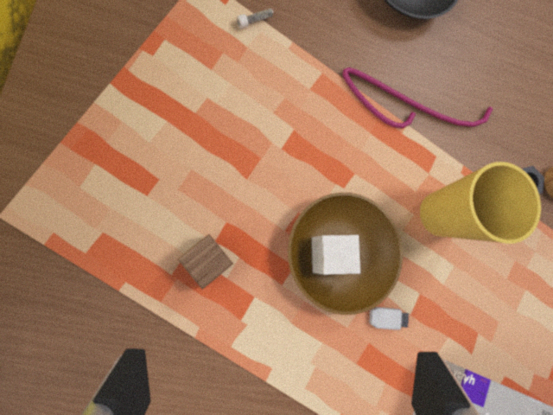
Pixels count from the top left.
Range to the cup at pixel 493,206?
0.352 m.

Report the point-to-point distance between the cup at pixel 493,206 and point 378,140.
0.128 m.

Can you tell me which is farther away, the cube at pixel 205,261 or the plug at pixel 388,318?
The plug.

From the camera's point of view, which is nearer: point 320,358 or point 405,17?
Point 320,358.

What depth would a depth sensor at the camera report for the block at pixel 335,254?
0.321 m.

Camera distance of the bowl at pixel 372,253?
0.363 m.

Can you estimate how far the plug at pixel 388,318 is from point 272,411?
0.139 m.

